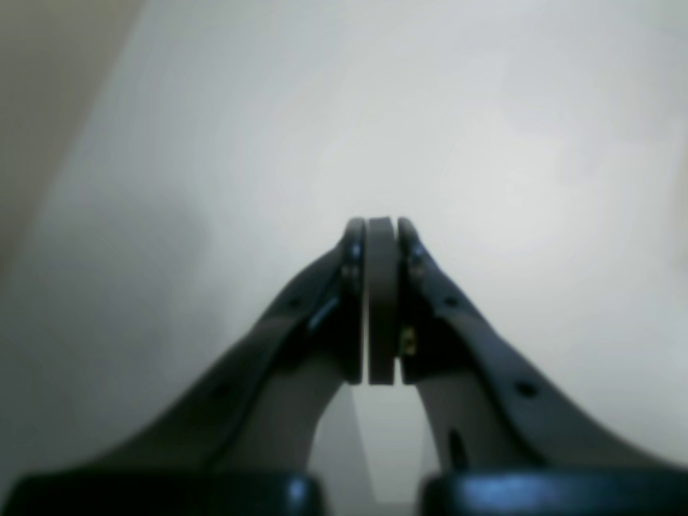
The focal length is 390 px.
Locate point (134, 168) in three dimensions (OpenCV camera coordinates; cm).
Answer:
(-11.9, -5.1, 23.4)

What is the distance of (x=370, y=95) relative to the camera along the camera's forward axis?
0.22m

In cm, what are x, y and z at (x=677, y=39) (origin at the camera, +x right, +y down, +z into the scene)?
(17.7, -11.6, 19.1)

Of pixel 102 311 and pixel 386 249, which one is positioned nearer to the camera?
pixel 386 249

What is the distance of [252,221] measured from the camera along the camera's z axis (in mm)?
218

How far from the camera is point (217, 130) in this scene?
0.23m

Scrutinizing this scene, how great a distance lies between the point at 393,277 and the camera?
3.80 inches

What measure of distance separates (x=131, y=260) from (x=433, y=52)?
0.20 metres

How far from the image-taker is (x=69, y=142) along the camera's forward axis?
24.4cm

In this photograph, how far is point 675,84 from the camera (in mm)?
188

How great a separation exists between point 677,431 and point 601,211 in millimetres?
111

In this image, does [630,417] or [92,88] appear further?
[92,88]

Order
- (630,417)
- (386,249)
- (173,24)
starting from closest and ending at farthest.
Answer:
1. (386,249)
2. (630,417)
3. (173,24)

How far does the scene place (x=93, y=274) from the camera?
0.23 meters

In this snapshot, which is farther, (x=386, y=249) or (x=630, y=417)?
(x=630, y=417)

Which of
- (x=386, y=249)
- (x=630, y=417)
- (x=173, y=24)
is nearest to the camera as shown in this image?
(x=386, y=249)

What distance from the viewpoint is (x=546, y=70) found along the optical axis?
0.20 meters

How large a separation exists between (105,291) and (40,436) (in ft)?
0.28

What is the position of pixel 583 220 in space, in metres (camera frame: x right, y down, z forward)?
(0.121, -0.019, 0.188)

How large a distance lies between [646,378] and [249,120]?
0.24 meters

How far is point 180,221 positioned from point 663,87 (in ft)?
0.88

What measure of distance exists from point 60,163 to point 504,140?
0.26 metres

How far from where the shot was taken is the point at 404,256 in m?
0.10
